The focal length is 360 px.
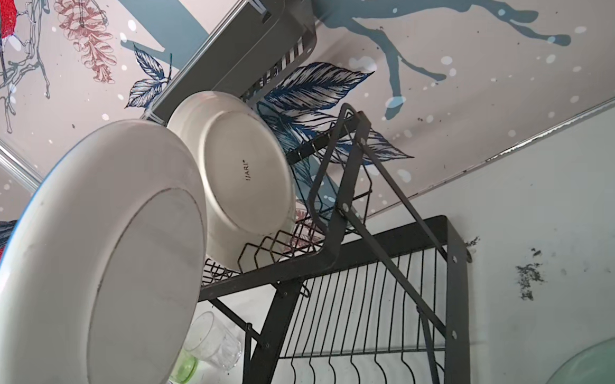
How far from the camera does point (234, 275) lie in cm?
35.7

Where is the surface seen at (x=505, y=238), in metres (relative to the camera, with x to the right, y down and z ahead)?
(0.243, 0.058, 0.516)

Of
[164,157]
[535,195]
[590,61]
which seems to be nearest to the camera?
[164,157]

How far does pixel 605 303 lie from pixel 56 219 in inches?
18.55

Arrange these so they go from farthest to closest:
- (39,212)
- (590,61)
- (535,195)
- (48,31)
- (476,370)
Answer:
(48,31) → (590,61) → (535,195) → (476,370) → (39,212)

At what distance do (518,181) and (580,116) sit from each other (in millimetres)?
138

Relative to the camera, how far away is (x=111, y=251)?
0.149 meters

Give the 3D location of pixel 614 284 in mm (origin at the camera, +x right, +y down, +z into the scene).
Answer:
(284, 85, 407)

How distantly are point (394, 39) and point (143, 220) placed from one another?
1.708 feet

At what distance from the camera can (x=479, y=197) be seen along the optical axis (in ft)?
1.944

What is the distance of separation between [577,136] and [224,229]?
495 mm

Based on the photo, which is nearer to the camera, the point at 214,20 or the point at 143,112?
the point at 214,20

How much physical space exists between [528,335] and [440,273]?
0.112 meters

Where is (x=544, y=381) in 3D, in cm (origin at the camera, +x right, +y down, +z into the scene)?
(21.3, 16.7, 37.7)

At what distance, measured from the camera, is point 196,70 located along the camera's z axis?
584mm

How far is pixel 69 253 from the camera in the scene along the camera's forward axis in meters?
0.130

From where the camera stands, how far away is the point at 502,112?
24.84 inches

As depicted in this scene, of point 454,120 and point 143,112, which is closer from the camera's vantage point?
point 454,120

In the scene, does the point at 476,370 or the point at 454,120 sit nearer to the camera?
the point at 476,370

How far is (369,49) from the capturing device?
60.4 centimetres

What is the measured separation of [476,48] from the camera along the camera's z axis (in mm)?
588

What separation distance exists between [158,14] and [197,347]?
1.897ft

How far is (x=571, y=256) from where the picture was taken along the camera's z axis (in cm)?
45.0
